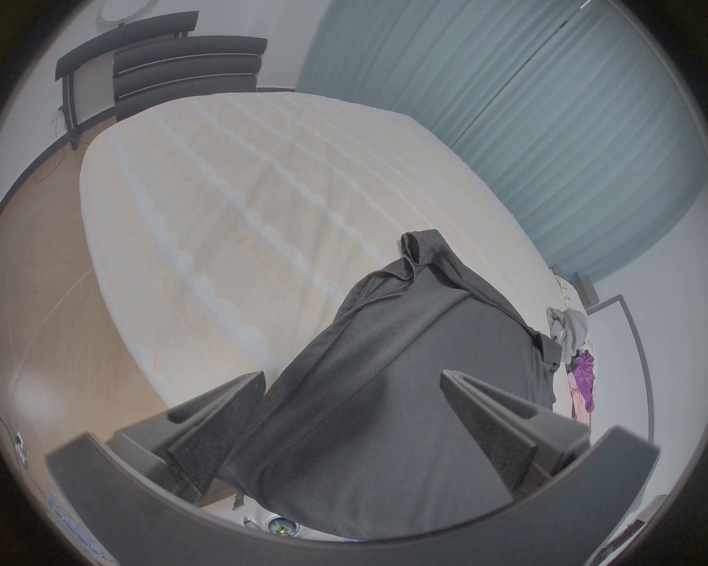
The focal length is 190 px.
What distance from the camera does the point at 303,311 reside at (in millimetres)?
150

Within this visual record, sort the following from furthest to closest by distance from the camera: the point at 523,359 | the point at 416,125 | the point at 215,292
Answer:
the point at 416,125, the point at 523,359, the point at 215,292

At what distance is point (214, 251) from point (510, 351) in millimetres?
429

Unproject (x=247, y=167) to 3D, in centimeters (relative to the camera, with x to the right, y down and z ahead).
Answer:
(-12.8, -14.0, 19.0)

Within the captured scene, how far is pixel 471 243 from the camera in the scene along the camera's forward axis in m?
0.36

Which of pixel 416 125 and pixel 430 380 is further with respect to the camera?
pixel 416 125

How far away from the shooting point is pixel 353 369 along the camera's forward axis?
13.8cm

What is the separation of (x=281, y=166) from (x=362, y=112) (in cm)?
54.1

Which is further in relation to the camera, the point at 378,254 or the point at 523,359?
the point at 523,359

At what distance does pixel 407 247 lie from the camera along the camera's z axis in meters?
0.22

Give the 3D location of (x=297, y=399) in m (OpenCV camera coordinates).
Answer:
(-0.037, 0.077, 0.111)

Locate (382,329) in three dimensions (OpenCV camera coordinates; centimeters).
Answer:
(2.6, 4.2, 16.6)

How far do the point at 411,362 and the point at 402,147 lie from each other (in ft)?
1.82

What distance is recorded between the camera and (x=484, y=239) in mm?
411

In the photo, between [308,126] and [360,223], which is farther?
[308,126]

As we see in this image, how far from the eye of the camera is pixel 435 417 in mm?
152

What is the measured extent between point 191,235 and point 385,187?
0.918ft

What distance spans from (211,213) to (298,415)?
18.6 centimetres

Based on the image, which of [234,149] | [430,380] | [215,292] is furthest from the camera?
[234,149]

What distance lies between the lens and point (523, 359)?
0.27m

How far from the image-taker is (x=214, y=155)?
177mm

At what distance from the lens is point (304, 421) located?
0.355 feet

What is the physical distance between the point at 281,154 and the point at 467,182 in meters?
0.75
